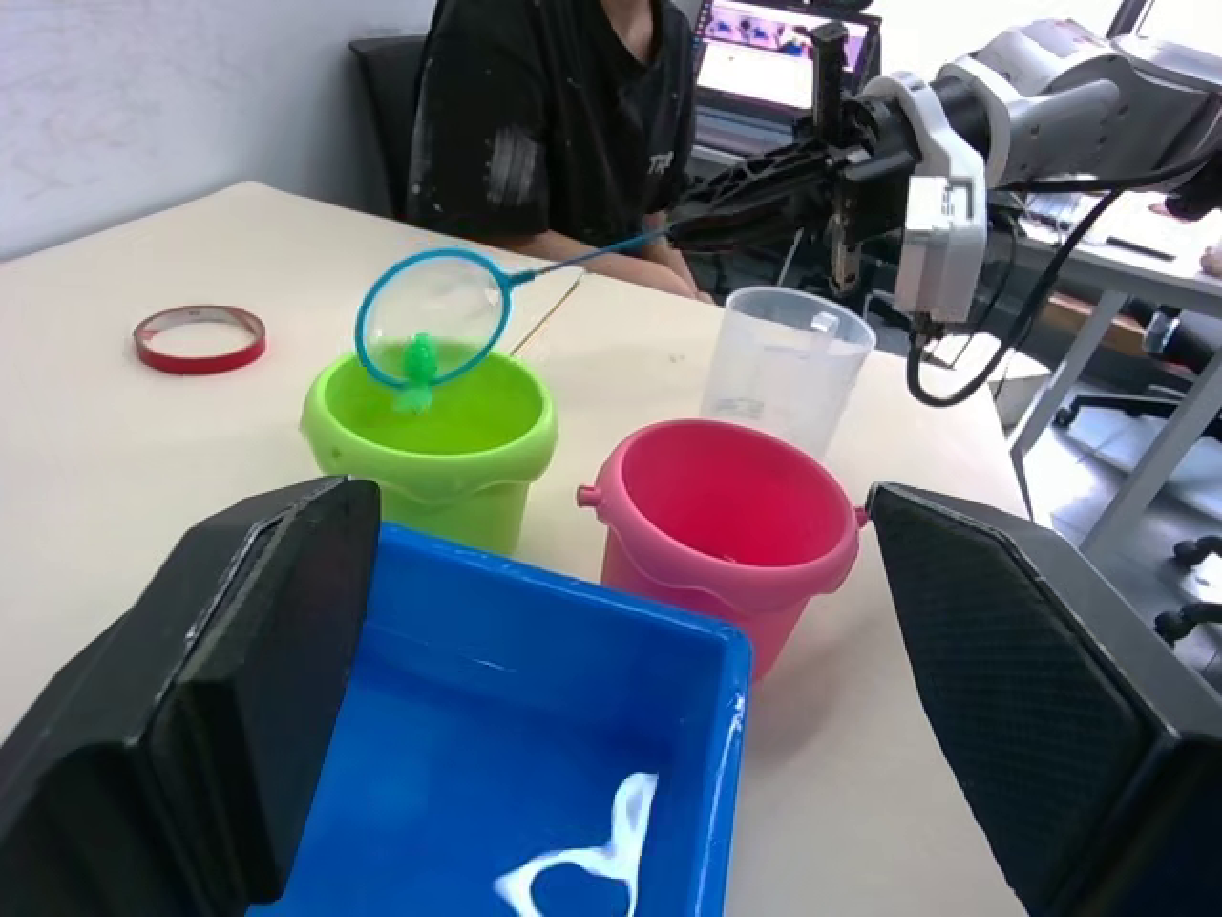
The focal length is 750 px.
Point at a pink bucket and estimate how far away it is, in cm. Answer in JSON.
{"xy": [728, 501], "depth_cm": 38.1}
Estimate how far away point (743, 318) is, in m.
0.482
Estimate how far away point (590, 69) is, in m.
0.902
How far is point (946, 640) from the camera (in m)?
0.080
